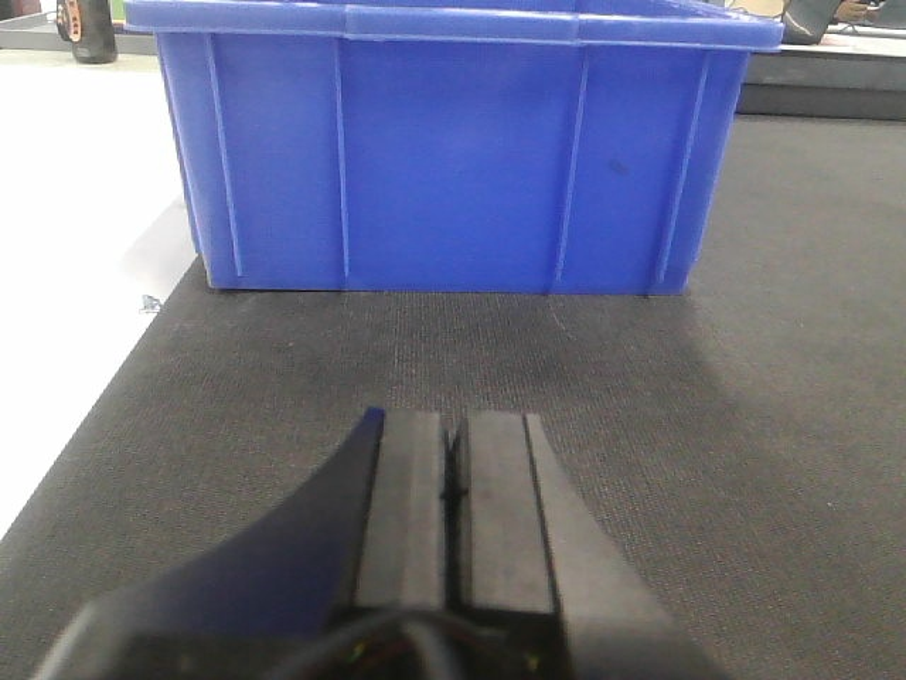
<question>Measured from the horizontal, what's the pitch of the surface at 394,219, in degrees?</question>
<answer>84</answer>
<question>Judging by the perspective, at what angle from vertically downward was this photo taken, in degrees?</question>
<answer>60</answer>
